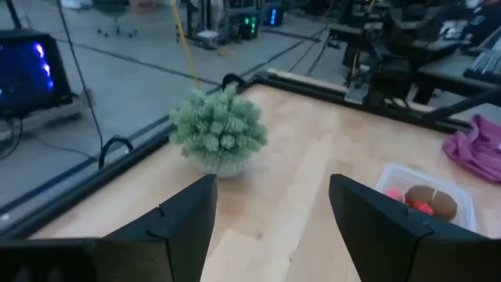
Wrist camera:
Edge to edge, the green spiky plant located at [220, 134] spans 5 inches.
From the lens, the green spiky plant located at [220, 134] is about 14 inches away.
